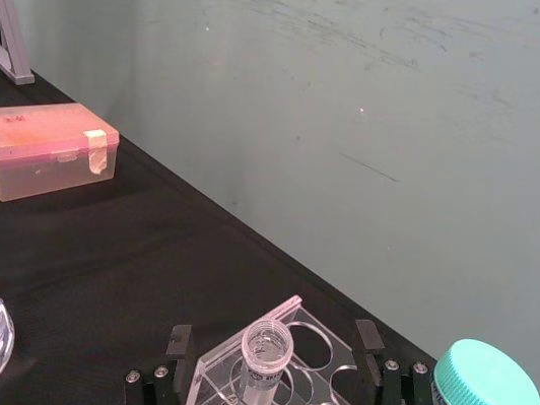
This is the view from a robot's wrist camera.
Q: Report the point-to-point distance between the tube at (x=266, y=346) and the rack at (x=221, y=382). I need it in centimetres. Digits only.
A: 5
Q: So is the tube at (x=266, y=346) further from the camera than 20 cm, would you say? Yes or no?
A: no
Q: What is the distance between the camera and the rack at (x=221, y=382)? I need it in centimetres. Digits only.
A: 18
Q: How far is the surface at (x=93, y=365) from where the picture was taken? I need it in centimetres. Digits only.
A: 24
